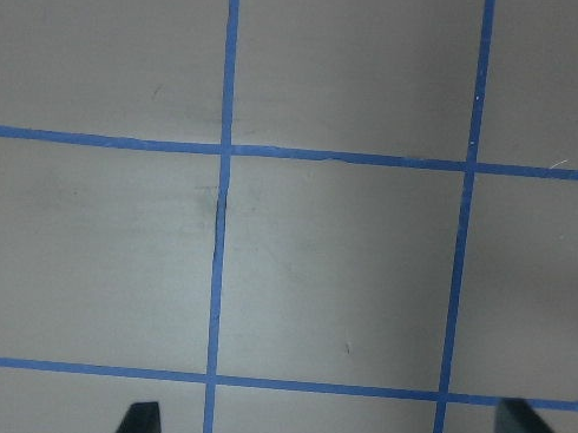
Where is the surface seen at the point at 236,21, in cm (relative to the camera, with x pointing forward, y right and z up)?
(52.0, -5.0, 18.6)

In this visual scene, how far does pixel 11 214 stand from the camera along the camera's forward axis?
0.545m

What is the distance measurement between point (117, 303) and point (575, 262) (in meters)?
0.464

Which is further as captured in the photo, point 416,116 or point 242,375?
point 242,375

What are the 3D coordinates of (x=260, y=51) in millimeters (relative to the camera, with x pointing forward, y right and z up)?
(524, -28, 159)

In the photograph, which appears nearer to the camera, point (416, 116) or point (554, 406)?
point (416, 116)

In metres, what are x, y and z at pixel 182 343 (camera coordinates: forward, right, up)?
(0.562, -0.110, -0.131)

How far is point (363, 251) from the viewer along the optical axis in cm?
54.9

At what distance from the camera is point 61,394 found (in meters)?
0.570

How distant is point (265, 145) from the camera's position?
536 mm

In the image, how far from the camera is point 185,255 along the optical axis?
1.804 ft

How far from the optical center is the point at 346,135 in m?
0.534

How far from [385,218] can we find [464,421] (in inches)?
9.09

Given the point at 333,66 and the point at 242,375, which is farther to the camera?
the point at 242,375

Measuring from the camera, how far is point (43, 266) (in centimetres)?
55.2

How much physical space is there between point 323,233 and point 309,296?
0.220 feet

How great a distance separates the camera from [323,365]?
0.565 meters

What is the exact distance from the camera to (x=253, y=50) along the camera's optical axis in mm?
523

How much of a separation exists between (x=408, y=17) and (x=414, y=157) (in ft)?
0.437

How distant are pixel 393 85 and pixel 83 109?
0.994 feet

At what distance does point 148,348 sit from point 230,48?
0.313 metres
